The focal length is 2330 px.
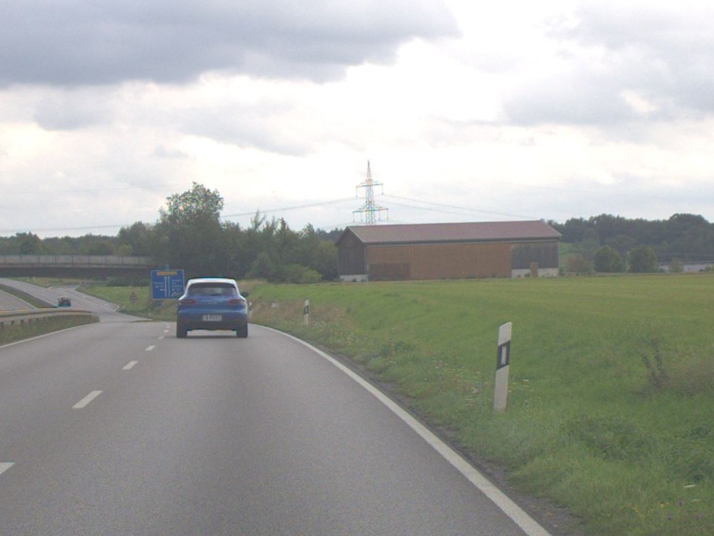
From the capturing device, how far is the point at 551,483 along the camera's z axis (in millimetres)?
16782

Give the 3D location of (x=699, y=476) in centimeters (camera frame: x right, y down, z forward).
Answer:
(227, 137, 1549)

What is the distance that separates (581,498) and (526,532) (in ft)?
6.18

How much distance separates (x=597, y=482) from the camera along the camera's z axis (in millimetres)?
15581

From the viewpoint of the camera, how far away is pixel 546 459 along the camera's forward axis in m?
18.1

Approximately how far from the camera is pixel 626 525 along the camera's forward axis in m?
14.1

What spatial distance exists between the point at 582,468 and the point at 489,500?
1.21 meters

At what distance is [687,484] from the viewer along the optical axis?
15319mm

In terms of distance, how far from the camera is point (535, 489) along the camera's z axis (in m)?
16.5

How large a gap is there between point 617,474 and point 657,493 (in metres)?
1.15

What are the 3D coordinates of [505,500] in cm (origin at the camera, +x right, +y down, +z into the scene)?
(99, 154, 1552)

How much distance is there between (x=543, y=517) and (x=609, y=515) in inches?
16.5

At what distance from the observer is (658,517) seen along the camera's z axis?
45.3 feet

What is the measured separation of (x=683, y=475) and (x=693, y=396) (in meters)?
11.2

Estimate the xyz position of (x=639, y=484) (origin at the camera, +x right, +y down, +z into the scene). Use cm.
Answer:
(184, 140, 1523)

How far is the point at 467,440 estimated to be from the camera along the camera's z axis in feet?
69.6

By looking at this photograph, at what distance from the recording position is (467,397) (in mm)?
26548
